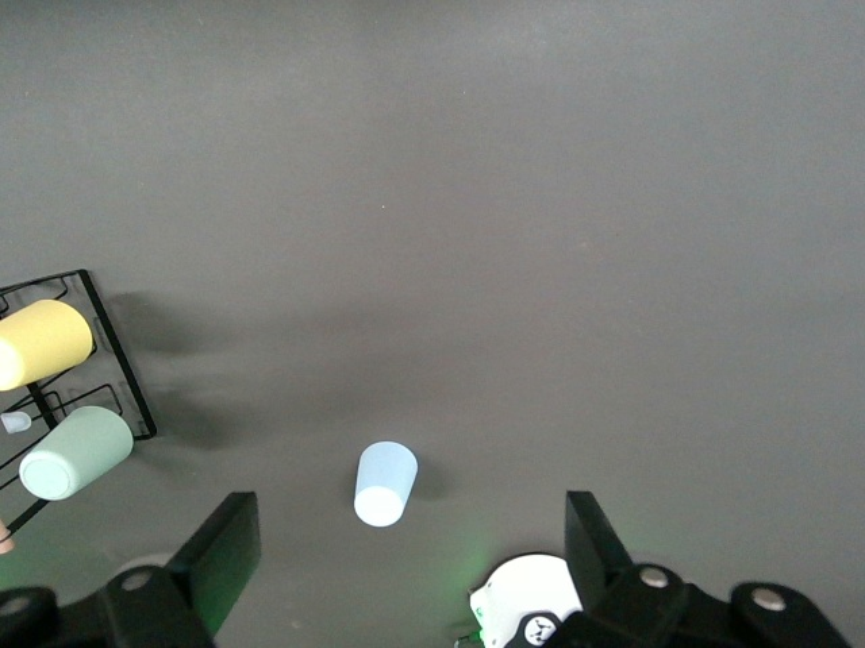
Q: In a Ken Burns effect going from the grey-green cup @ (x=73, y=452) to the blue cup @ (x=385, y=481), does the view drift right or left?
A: Right
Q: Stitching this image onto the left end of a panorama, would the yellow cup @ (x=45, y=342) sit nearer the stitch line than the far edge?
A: No
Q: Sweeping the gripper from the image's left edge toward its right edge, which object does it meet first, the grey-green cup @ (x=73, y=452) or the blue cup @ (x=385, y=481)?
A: The grey-green cup
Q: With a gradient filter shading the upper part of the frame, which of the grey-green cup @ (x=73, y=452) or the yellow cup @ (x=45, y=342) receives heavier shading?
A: The yellow cup
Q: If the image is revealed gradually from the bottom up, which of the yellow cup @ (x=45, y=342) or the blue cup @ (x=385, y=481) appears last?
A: The yellow cup
